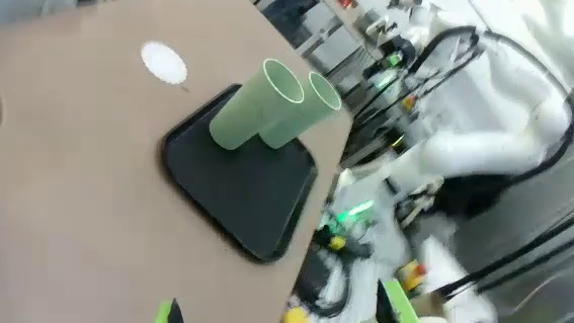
the cups est. width ... 70 mm.
the cups longest dimension ... 162 mm.
